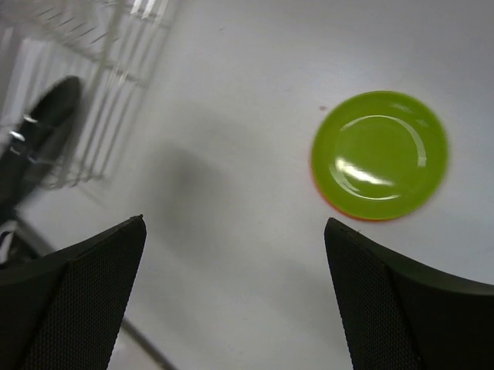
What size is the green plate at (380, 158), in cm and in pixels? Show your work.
Real size ≈ 15.4 cm
Edge pixels: (379, 91), (379, 220)
Apparent size = 220 - 91 = 129 px
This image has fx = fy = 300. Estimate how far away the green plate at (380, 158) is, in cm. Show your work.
Depth = focal length × real size / apparent size = 300 × 15.4 / 129 = 35.8 cm
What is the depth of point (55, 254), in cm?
9.3
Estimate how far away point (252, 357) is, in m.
0.45
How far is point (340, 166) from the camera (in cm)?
38.5
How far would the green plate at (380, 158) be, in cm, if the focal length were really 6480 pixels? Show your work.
Depth = focal length × real size / apparent size = 6480 × 15.4 / 129 = 773.6 cm
